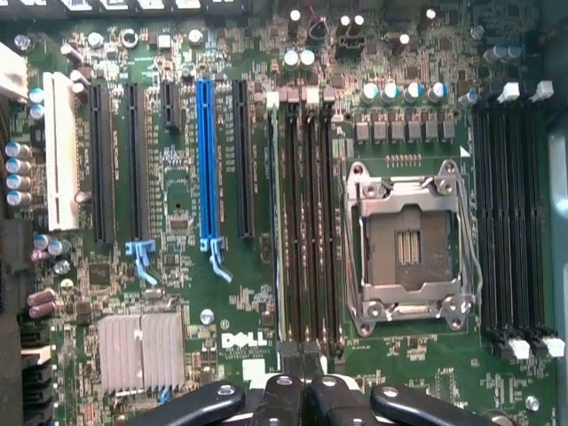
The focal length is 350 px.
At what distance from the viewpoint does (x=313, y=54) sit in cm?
20.0

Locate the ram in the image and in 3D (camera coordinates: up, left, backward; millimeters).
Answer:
[273,223], at (-4, 6, -207)

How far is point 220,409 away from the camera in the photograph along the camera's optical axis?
8.0 cm

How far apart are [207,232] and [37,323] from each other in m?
0.113

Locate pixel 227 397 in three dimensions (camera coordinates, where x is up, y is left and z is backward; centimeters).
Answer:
(-4.3, 1.3, -8.4)

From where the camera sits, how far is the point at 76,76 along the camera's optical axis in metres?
0.192

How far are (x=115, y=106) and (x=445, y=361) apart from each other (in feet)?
0.819

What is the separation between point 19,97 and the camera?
197mm

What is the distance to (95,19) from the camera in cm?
20.4

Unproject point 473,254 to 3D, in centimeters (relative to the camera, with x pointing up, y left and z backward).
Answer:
(-2.2, -11.2, -20.5)

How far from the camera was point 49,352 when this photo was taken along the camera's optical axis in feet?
0.658

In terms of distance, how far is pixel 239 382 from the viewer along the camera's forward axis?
20.7cm

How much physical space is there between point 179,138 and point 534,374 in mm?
260

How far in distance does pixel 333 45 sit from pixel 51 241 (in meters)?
0.200

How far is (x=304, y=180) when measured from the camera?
0.676 feet
